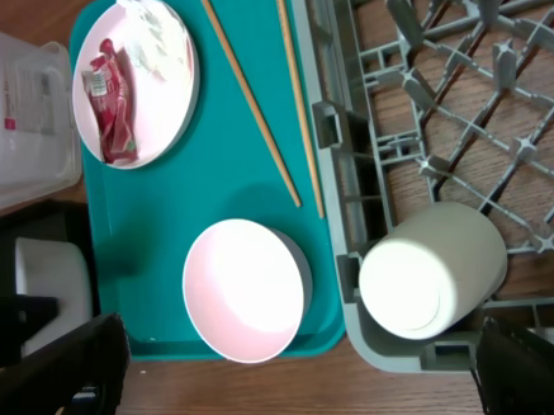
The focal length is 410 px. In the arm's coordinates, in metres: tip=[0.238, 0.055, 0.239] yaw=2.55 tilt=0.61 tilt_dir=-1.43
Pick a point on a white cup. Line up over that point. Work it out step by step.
White cup: pixel (435, 267)
Spot straight below the gripper: (409, 253)
Error right in the picture ≈ 0.013 m
Error up in the picture ≈ -0.005 m
Picture right, in the arm's axes = (cos(yaw), sin(yaw)) = (cos(2.55), sin(2.55)) = (-0.830, 0.558)
Picture up, in the arm's axes = (-sin(yaw), cos(yaw)) = (-0.558, -0.830)
Move = error right × picture right + error up × picture up = 0.013 × (-0.830, 0.558) + (-0.005) × (-0.558, -0.830) = (-0.008, 0.011) m
Target = tip + move = (0.238, 0.055) + (-0.008, 0.011) = (0.230, 0.066) m
Length of the move = √((-0.008)² + 0.011²) = 0.014 m
Lined up before moving (within 0.02 m)? 0.014 < 0.02, so yes
